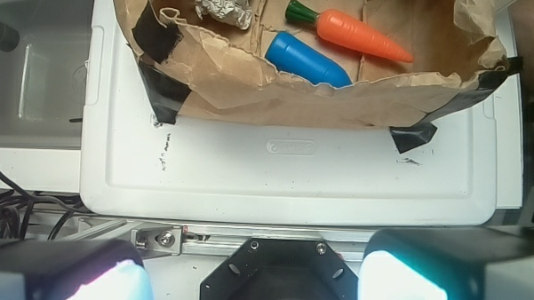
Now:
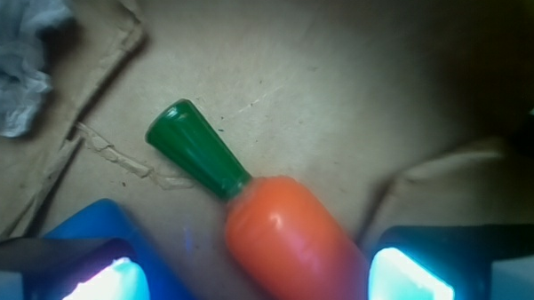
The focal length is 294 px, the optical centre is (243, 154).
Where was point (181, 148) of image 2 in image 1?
[297, 11]
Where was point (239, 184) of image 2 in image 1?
[316, 16]
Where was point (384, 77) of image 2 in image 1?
out of view
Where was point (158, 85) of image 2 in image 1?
[278, 4]
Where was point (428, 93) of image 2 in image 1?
out of view
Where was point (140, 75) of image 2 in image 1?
[271, 3]
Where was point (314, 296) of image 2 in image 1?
[350, 36]
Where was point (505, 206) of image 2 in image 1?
out of view
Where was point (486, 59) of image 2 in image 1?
out of view
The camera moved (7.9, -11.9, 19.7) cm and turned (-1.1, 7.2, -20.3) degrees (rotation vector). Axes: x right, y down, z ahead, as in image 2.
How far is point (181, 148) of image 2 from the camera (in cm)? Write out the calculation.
Same point in image 1: (297, 11)
Lens distortion: small
Corrected for the turn = (297, 11) rotated by (1.1, -7.2, 20.3) degrees = (307, 29)
Disparity in x = 307 - 181 = 126 px
Pixels from centre = 307 - 243 = 64 px
Depth = (focal length * move right - pixels from centre * move ahead) / disparity = (294 * 7.9 - 64 * 19.7) / 126 = (2322.6 - 1260.8) / 126 = 1061.8 / 126 = 8.4 cm
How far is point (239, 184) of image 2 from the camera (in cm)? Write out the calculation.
Same point in image 1: (316, 16)
Lens distortion: small
Corrected for the turn = (316, 16) rotated by (1.1, -7.2, 20.3) degrees = (322, 41)
Disparity in y = 41 - 184 = -143 px
Pixels from centre = 41 - 154 = -113 px
Depth = (focal length * move down - pixels from centre * move ahead) / disparity = (294 * (-11.9) - (-113) * 19.7) / (-143) = (-3498.6 - (-2226.1)) / (-143) = -1272.5 / (-143) = 8.9 cm
